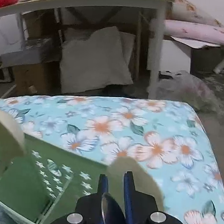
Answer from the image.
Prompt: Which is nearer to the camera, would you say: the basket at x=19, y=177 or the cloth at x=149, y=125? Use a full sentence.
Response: Measured from the camera, the closer of the basket at x=19, y=177 and the cloth at x=149, y=125 is the basket.

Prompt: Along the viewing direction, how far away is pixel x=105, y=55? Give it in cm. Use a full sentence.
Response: The estimated depth of pixel x=105, y=55 from the camera is 144.6 cm.

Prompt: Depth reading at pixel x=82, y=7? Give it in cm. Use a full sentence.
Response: The z-distance from the camera to pixel x=82, y=7 is 171.0 cm.

